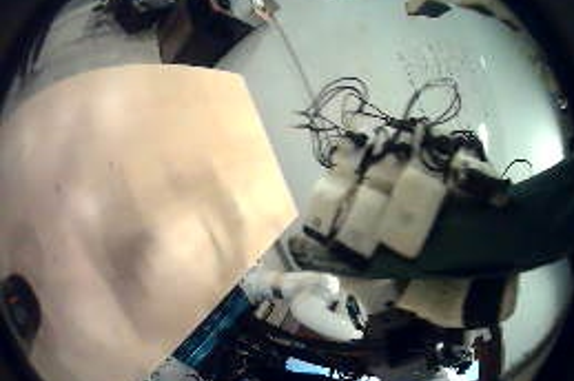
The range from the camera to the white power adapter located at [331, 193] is 3.7 inches.
